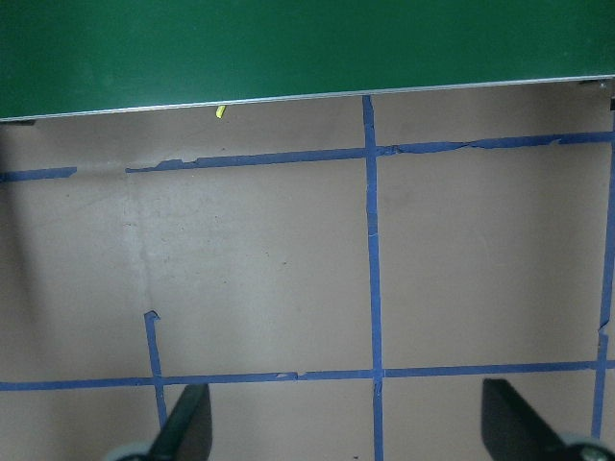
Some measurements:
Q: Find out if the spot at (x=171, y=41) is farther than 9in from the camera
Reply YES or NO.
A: YES.
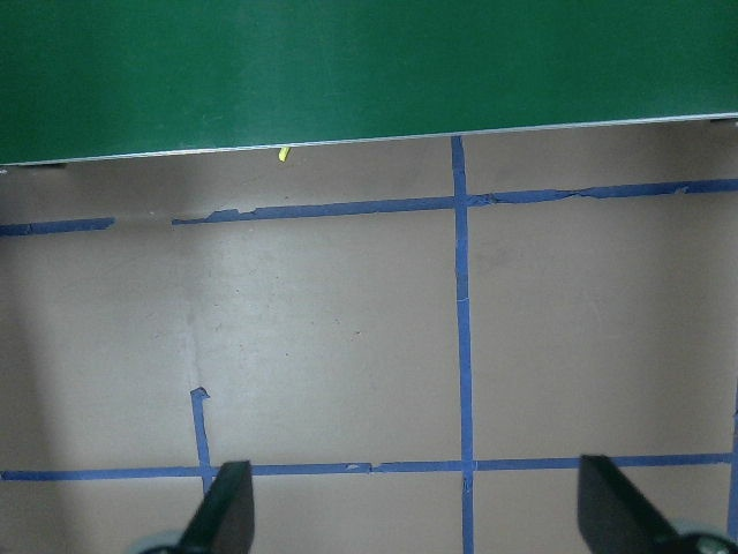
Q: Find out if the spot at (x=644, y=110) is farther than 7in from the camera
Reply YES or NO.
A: YES.
